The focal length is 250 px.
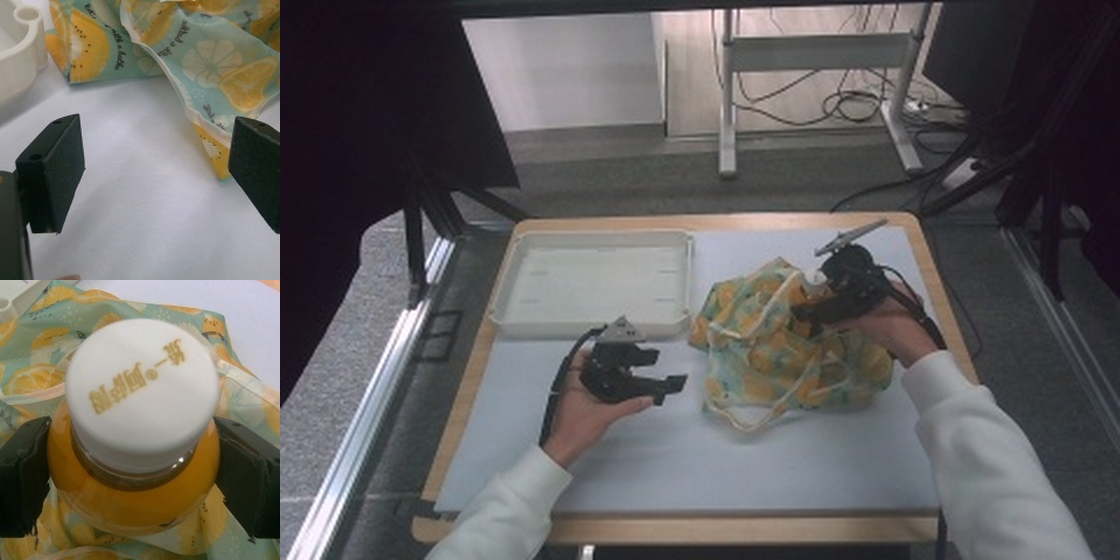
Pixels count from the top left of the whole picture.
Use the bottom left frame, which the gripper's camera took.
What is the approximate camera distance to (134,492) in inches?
2.76

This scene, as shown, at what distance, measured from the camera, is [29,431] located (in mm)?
83

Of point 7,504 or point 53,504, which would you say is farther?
point 53,504

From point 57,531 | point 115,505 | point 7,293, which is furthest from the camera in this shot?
point 7,293

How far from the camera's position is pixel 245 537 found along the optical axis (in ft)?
0.498

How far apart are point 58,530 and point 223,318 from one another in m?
0.192

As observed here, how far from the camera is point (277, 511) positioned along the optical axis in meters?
0.075

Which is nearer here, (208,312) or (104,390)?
(104,390)

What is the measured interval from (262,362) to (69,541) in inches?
9.08

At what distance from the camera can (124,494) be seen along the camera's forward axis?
7.0cm

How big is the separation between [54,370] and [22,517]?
12.3 cm

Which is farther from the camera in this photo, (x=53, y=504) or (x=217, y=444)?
(x=53, y=504)

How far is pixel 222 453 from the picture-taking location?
9.1 centimetres

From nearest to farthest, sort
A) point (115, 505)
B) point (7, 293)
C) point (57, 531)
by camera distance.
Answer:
point (115, 505), point (57, 531), point (7, 293)

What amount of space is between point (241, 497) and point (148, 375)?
0.055 m

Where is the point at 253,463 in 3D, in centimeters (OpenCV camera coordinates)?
(3.2, 1.2, 7.6)

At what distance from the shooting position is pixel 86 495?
0.072 meters

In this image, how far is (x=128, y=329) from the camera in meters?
0.054

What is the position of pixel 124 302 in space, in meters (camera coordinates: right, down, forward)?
(-0.010, -0.073, 0.158)

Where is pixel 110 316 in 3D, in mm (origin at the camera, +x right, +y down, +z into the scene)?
(-19, -64, 155)

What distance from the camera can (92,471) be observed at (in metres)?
0.070

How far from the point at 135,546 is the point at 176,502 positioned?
0.086 metres
